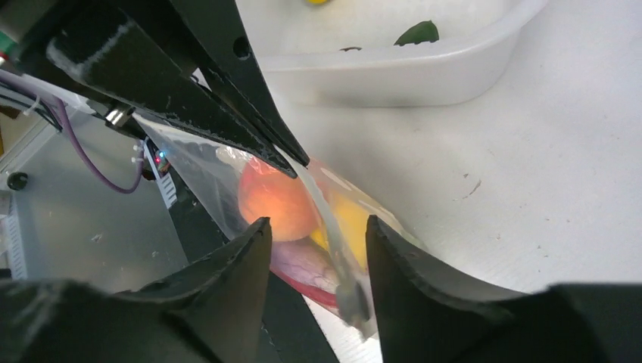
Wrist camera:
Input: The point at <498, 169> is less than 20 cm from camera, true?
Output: No
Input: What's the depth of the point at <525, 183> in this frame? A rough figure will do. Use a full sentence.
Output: From where the picture was taken, the point at <525, 183> is about 33 cm away.
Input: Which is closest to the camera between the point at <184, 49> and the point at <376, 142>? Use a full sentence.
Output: Of the point at <184, 49> and the point at <376, 142>, the shallower in depth is the point at <184, 49>.
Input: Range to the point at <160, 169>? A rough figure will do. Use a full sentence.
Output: Relative to the camera, the point at <160, 169> sits at a depth of 53 cm.
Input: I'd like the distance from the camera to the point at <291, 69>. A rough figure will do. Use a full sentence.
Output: Along the camera's viewing axis, the point at <291, 69> is 29 cm out.
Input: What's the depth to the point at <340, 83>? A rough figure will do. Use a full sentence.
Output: The point at <340, 83> appears at a camera distance of 33 cm.
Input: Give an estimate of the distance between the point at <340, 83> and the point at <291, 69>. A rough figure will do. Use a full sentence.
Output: The point at <340, 83> and the point at <291, 69> sit about 7 cm from each other.
